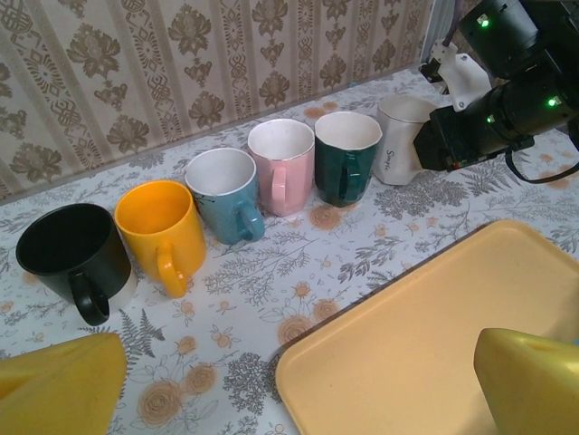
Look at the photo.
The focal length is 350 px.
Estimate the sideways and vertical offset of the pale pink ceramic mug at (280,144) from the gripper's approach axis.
left 0.018 m, down 0.042 m
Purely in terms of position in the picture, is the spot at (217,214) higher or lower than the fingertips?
higher
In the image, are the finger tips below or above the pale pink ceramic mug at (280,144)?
below
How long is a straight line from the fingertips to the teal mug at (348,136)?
approx. 0.410 m
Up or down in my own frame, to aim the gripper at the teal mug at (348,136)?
down
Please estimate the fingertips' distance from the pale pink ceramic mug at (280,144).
approx. 0.385 m
